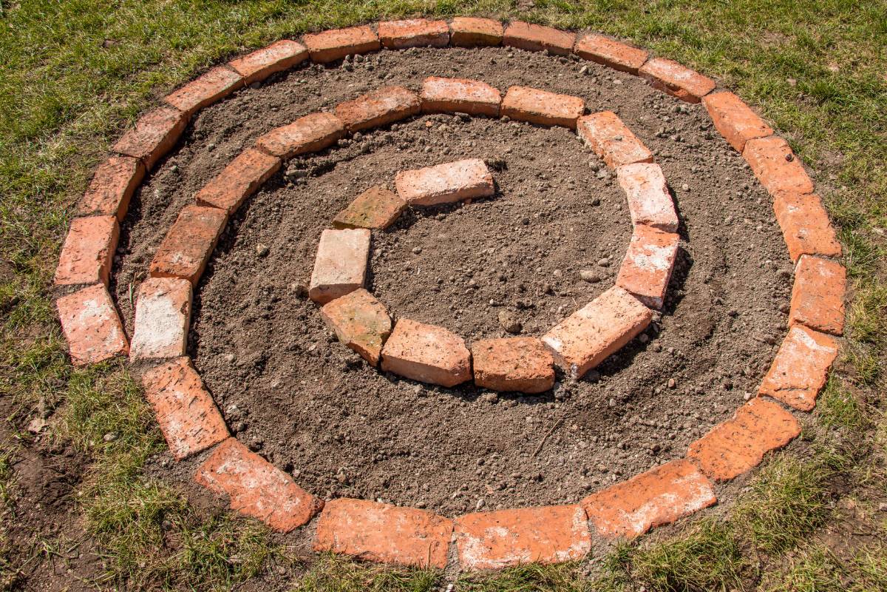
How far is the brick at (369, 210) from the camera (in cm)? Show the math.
Edge pixels: (340, 228), (385, 187)
Actual size: about 31.2 cm
Size in the image = sqrt((385 - 340)^2 + (228 - 187)^2) = 61 px
Focal length: about 670 px
Depth = focal length * actual size / size in the image = 670 * 31.2 / 61 = 342.7 cm
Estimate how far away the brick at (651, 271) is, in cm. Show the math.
Edge pixels: (660, 229), (639, 300)
Actual size: about 34.1 cm
Size in the image = sqrt((660 - 639)^2 + (300 - 229)^2) = 74 px
Depth = focal length * actual size / size in the image = 670 * 34.1 / 74 = 308.7 cm
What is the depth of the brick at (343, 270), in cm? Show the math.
Edge pixels: (326, 229), (326, 303)
Actual size: about 34.7 cm
Size in the image = 303 - 229 = 74 px
Depth = focal length * actual size / size in the image = 670 * 34.7 / 74 = 314.2 cm
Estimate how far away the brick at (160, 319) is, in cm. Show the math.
Edge pixels: (168, 277), (157, 359)
Actual size: about 35.8 cm
Size in the image = sqrt((168 - 157)^2 + (359 - 277)^2) = 83 px
Depth = focal length * actual size / size in the image = 670 * 35.8 / 83 = 289.0 cm
